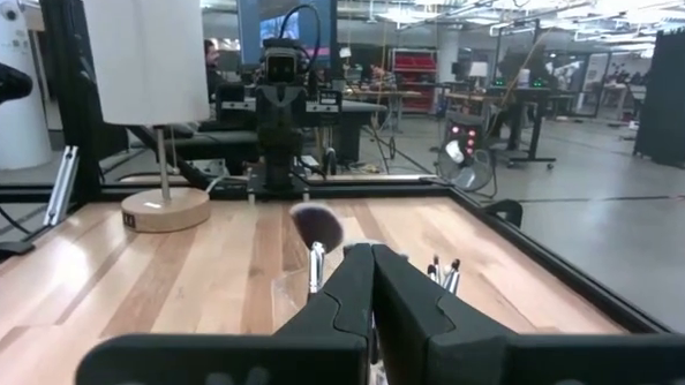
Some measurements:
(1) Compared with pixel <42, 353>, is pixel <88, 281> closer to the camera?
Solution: no
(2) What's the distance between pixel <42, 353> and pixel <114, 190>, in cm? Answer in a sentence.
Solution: The distance from pixel <42, 353> to pixel <114, 190> is 44.1 centimetres.
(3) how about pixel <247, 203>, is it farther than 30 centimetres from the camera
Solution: yes
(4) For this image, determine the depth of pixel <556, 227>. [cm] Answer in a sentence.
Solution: From the look of it, pixel <556, 227> is 281.9 centimetres from the camera.
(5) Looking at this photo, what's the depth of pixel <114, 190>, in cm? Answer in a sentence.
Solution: The estimated depth of pixel <114, 190> from the camera is 70.7 centimetres.
